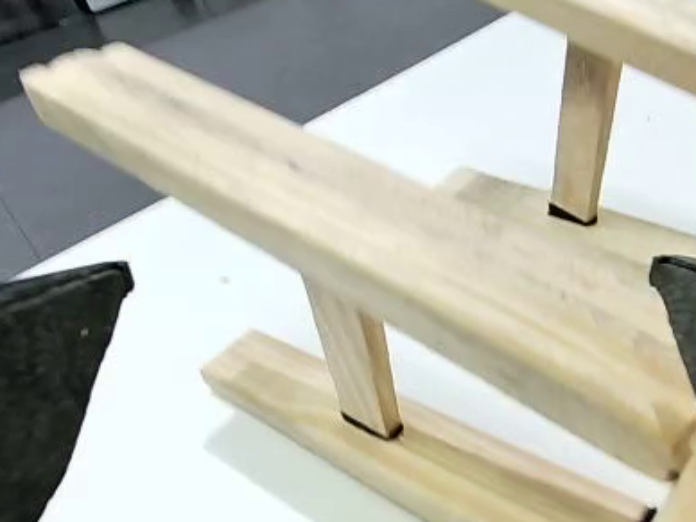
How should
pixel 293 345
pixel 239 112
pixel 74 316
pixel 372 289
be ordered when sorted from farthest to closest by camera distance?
pixel 293 345 > pixel 239 112 > pixel 372 289 > pixel 74 316

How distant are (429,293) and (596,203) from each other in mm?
196

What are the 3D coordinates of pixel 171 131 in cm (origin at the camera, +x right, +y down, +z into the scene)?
(-5.6, -4.1, 18.3)

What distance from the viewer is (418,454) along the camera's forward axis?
20.7 cm

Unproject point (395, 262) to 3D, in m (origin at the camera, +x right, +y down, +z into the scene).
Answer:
(0.012, 0.000, 0.135)

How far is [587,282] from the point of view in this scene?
0.124 metres

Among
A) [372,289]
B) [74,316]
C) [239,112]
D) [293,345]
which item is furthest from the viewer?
[293,345]

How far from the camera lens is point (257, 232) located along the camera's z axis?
6.40 inches

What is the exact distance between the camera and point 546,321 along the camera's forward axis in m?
0.115

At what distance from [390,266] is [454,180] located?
0.220 m

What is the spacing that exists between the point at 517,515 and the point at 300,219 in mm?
123

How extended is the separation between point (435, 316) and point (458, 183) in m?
0.228

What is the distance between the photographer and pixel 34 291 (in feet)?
0.296

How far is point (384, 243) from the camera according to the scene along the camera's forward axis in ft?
0.461

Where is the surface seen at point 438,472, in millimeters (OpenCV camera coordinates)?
(33, 78, 198)

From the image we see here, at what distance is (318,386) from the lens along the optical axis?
0.245 meters

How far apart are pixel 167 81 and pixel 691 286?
18.1 cm

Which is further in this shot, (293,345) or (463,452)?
(293,345)

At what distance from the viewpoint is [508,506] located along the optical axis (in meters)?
0.182

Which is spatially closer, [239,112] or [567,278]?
[567,278]

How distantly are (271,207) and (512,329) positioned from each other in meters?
0.077

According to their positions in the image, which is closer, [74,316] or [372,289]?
[74,316]

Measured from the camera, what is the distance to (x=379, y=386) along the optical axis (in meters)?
0.201
